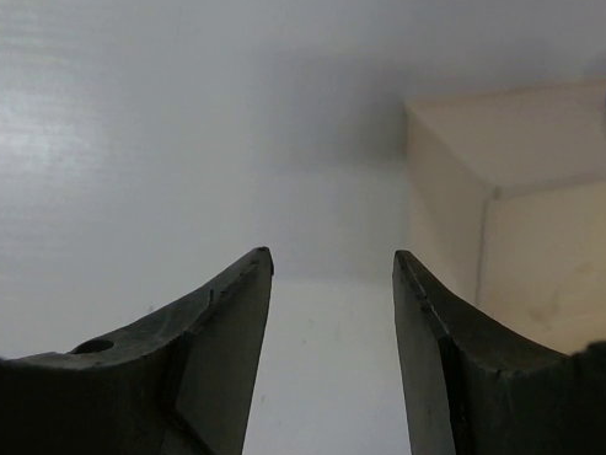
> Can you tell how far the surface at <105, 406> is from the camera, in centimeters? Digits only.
5.6
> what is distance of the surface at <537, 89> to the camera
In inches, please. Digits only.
7.1
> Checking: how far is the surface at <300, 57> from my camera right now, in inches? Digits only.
6.4
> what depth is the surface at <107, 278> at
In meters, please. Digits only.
0.202
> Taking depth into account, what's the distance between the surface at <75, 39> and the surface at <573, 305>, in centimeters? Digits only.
25.7
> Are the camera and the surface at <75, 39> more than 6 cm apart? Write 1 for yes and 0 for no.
1
